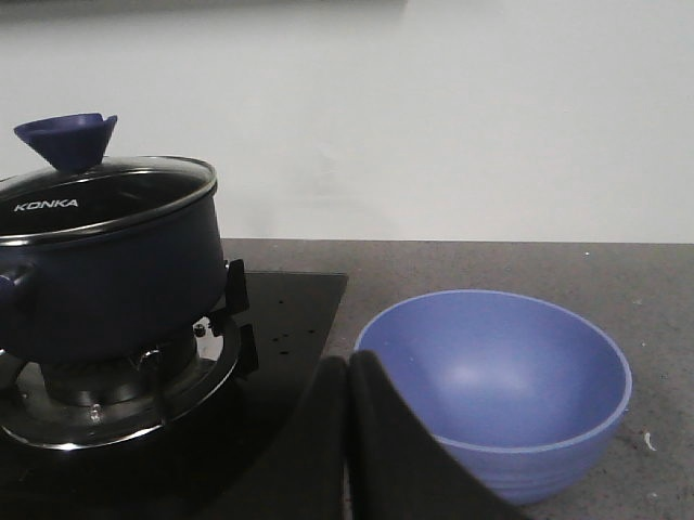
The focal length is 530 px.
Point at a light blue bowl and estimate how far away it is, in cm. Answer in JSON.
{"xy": [498, 384], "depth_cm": 36.4}
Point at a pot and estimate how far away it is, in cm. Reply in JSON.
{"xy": [103, 276], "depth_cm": 31.0}
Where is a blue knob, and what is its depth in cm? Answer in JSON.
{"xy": [68, 140], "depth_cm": 34.0}
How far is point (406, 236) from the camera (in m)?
0.649
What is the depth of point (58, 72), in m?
0.604
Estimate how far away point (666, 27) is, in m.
0.533
